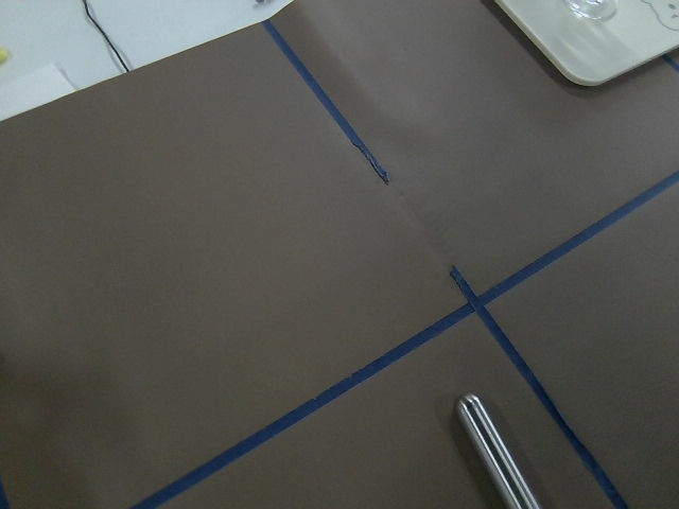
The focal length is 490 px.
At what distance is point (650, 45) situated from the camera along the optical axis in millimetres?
593

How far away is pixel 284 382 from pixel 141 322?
13.1 centimetres

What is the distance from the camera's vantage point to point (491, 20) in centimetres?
59.0

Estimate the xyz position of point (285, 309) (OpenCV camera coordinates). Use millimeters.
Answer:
(-47, 45, 431)

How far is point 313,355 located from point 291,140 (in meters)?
0.220

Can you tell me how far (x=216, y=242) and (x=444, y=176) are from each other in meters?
0.232

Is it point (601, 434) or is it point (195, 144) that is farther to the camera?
point (195, 144)

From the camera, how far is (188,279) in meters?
0.435

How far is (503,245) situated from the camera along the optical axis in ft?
1.550

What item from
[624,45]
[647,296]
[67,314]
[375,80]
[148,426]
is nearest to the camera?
[148,426]

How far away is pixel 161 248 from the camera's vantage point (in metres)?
0.444

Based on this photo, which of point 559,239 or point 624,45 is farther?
point 624,45

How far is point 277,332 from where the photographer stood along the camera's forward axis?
423 millimetres

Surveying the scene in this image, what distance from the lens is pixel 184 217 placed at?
458mm

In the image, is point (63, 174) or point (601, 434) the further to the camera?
point (63, 174)

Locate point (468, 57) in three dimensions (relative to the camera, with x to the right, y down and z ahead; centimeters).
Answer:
(14.7, -22.9, 56.5)

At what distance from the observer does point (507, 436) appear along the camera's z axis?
1.325 feet

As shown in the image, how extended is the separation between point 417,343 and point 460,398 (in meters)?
0.057

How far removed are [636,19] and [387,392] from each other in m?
0.560

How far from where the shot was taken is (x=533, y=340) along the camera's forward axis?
438 millimetres

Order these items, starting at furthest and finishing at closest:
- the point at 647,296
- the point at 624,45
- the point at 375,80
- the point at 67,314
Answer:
the point at 624,45, the point at 375,80, the point at 647,296, the point at 67,314

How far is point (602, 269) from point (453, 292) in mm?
149

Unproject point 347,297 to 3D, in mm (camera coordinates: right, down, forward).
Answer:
(7, 36, 440)
